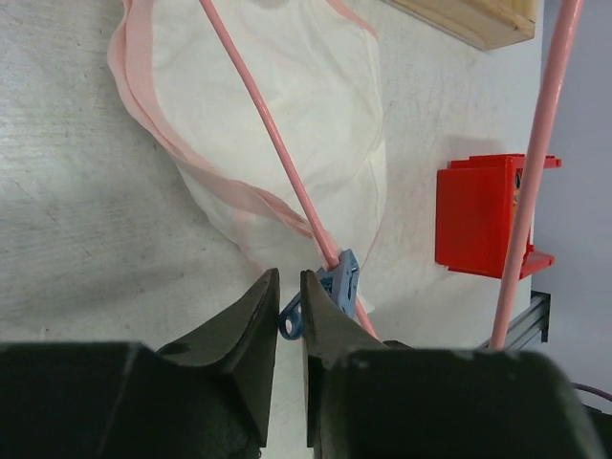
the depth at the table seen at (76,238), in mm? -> 183 mm
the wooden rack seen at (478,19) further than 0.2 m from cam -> yes
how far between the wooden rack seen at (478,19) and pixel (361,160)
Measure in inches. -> 7.3 in
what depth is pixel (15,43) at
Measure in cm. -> 16.1 cm
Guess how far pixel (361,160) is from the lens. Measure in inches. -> 12.2 in
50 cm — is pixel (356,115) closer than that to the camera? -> yes
